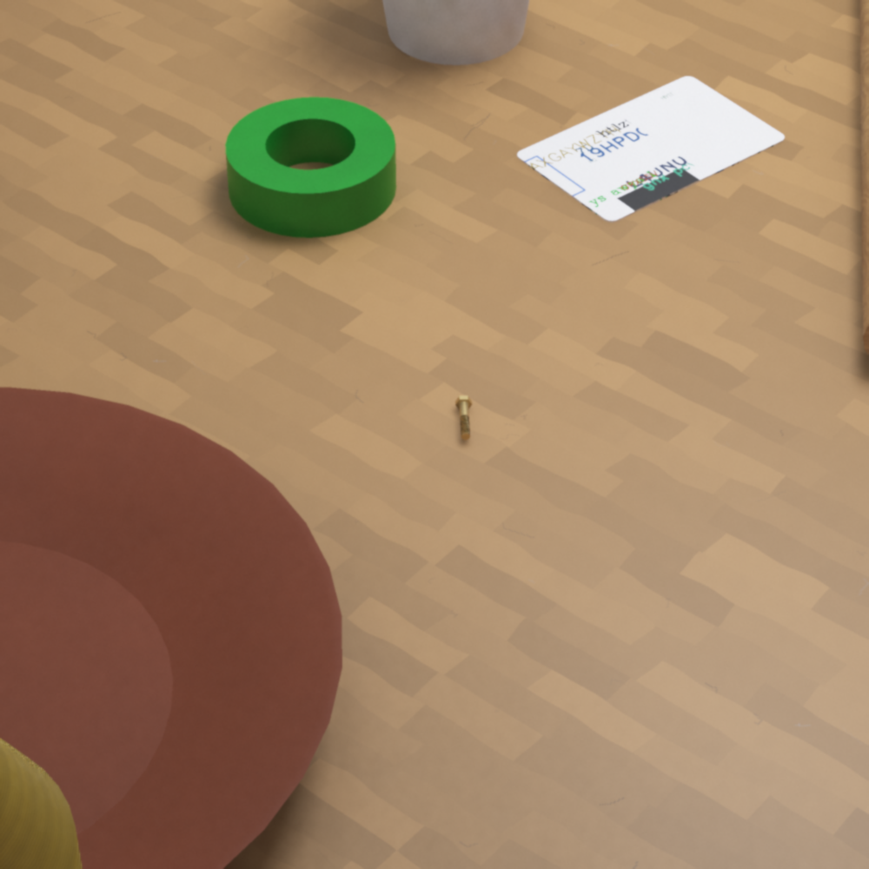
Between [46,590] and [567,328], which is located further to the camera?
[567,328]

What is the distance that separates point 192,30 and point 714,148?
21.5cm

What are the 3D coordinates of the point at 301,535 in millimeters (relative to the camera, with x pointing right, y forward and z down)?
(-38, 676, 29)

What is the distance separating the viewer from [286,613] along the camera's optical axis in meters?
0.660

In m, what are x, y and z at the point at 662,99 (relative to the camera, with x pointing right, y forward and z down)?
(0.086, 0.886, -0.126)

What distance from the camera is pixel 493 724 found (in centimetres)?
65.3

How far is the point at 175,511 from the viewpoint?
0.698 metres

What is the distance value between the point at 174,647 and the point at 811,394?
227mm

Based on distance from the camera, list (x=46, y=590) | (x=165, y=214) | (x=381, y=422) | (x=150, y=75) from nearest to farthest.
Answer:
(x=46, y=590) → (x=381, y=422) → (x=165, y=214) → (x=150, y=75)

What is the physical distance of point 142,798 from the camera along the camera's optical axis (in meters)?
0.626

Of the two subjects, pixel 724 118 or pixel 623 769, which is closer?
pixel 623 769

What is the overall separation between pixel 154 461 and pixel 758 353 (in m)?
0.205

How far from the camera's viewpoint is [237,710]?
2.105 ft

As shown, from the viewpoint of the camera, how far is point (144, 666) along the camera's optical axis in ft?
2.180

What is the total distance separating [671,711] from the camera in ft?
2.152

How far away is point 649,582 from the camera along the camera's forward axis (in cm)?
69.4

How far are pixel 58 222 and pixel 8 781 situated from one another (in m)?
0.417
